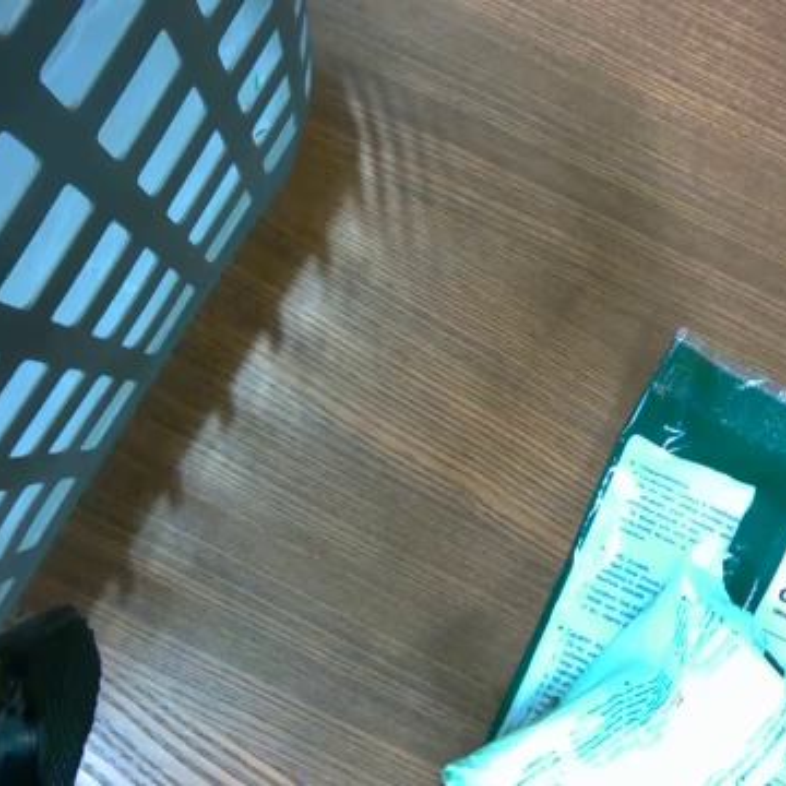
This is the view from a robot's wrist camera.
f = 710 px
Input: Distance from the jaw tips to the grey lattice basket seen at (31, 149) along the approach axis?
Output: The fingertips would draw level with the grey lattice basket seen at (31, 149) after a forward move of 57 millimeters.
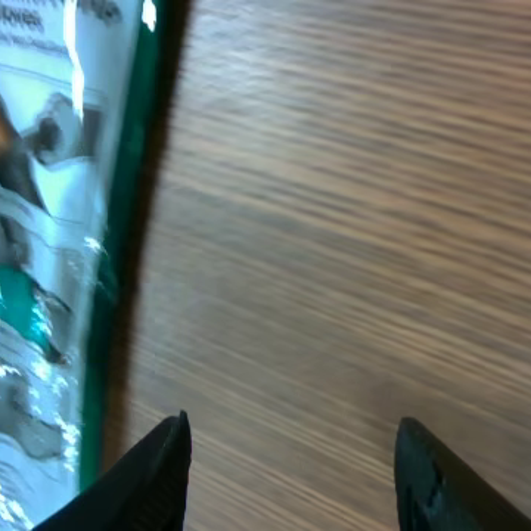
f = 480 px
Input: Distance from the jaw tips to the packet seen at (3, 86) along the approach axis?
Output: The fingertips would draw level with the packet seen at (3, 86) after a forward move of 86 millimeters.
